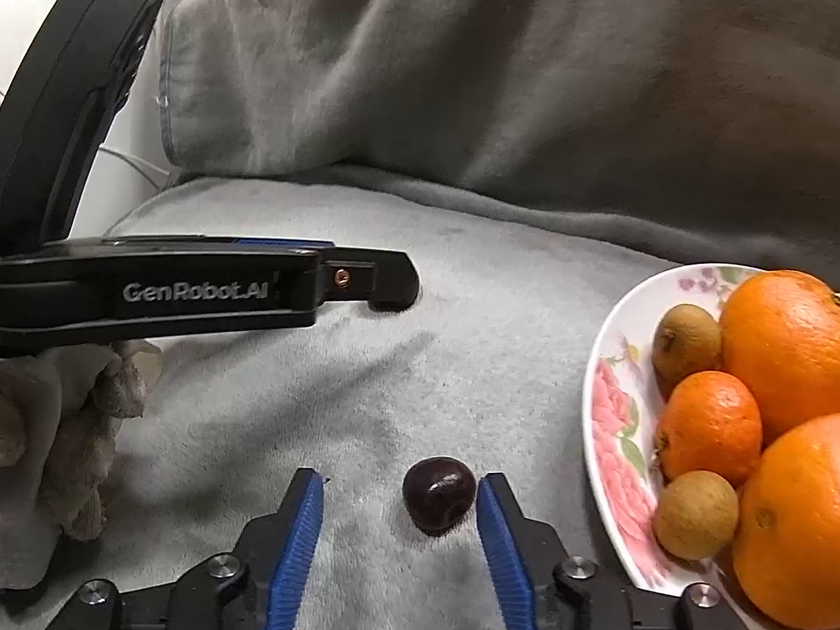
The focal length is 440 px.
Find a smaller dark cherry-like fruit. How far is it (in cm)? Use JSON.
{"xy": [437, 486], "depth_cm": 13.3}
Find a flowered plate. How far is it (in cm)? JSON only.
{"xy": [621, 395], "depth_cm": 13.4}
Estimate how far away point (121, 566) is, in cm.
13.9
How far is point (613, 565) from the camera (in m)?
0.118
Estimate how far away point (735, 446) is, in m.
0.099
